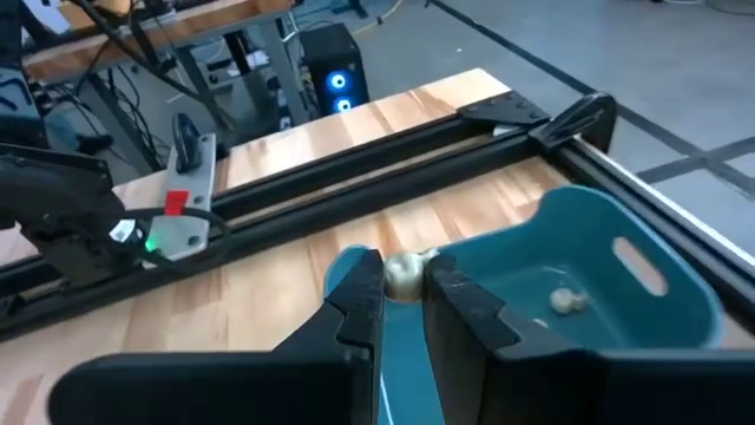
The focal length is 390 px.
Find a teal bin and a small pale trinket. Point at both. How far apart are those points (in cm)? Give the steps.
Teal bin: at (661, 255), depth: about 17.1 cm
Small pale trinket: at (402, 275), depth: about 10.6 cm
Difference in the image plane: about 12.1 cm
Depth difference = 17.1 - 10.6 = 6.5 cm
Straight-line distance = sqrt(difference in the image plane^2 + depth difference^2) = sqrt(12.1^2 + 6.5^2) = 13.7 cm
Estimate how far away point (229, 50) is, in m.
2.91
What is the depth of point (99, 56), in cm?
116.3
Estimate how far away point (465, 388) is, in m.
0.07
